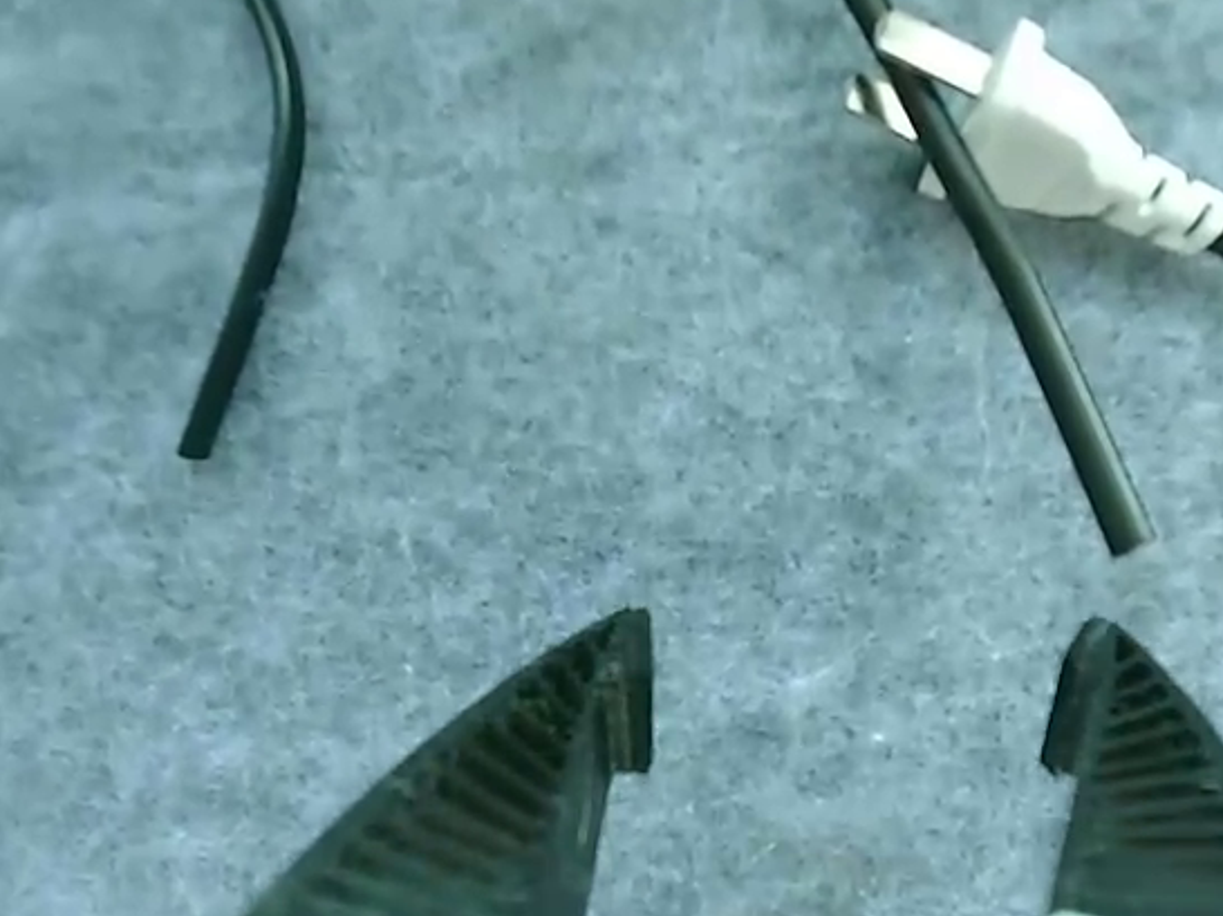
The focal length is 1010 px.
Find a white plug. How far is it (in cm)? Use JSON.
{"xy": [1042, 133], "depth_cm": 12.5}
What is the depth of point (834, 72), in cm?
14.4
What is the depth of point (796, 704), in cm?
14.7
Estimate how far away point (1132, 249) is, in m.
0.143
